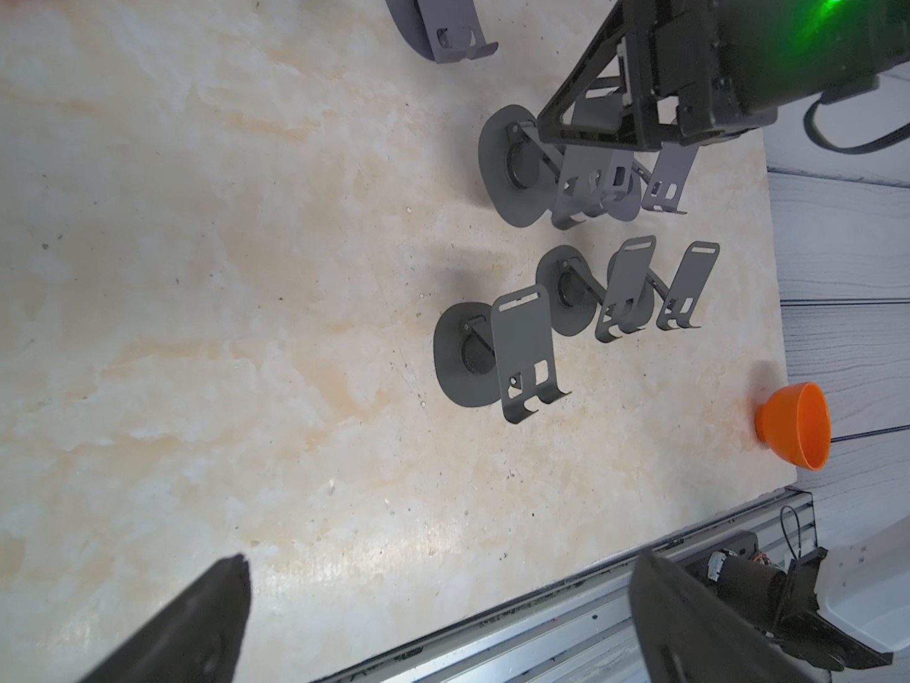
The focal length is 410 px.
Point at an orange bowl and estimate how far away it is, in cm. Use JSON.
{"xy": [793, 419], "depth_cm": 53.7}
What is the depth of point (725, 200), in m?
0.59
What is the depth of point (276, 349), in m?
0.26
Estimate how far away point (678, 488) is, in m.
0.47
